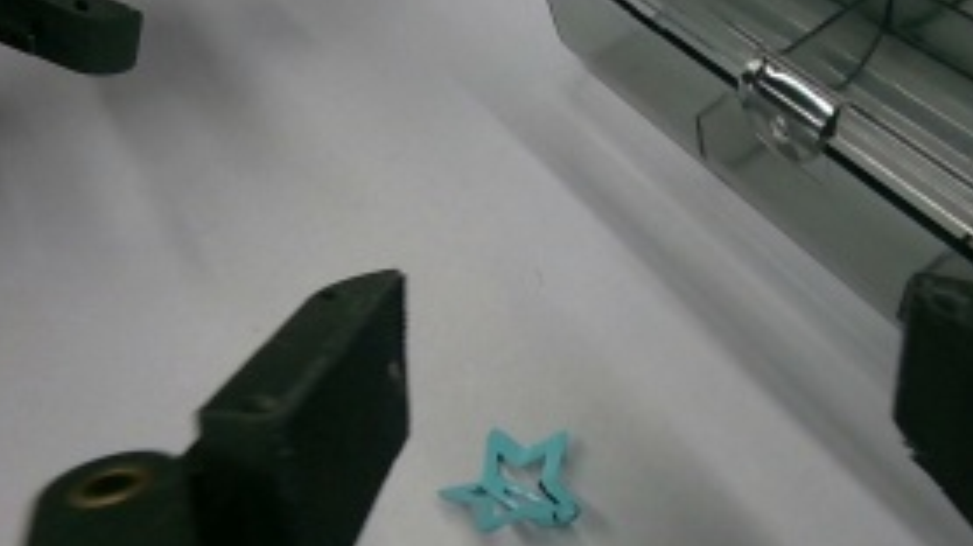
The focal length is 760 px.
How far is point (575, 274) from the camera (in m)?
0.185
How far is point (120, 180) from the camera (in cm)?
23.8
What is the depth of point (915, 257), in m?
0.132
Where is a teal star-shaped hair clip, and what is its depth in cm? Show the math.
Location: (502, 502)
Endpoints: (507, 434), (512, 522)
Span in the image = sqrt((512 - 507)^2 + (522 - 434)^2) = 88 px
True span ≈ 1.8 cm
Distance from the camera = focal length * true span / span in the image = 760 * 1.8 / 88 = 15.5 cm
